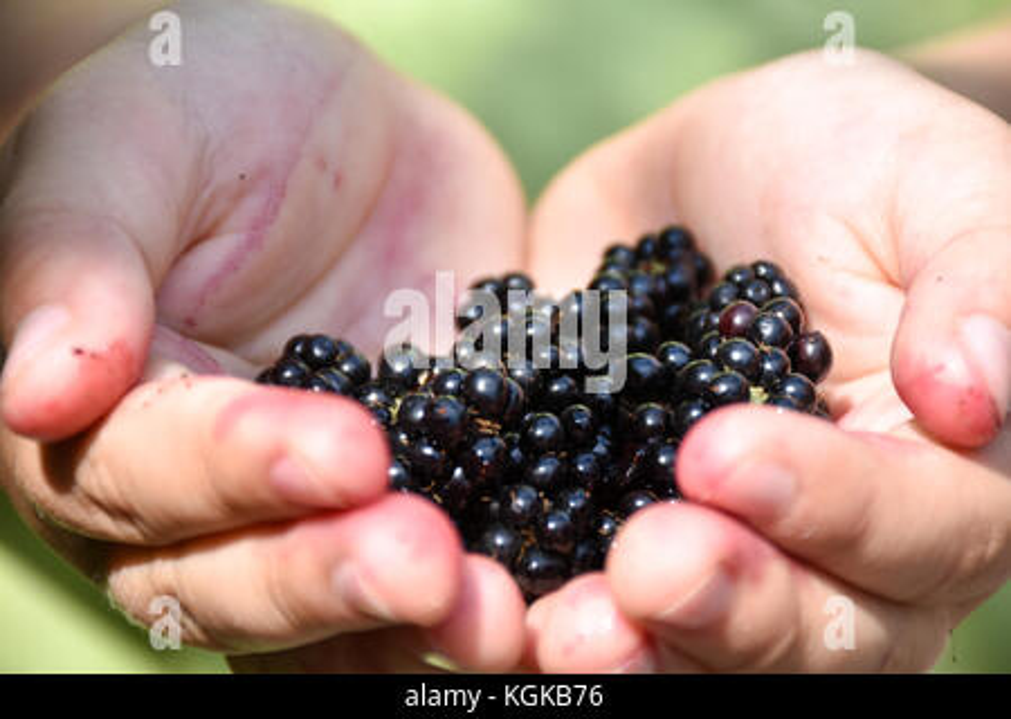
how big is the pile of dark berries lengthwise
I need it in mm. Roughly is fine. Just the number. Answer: 78
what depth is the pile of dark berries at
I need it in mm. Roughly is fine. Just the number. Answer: 223
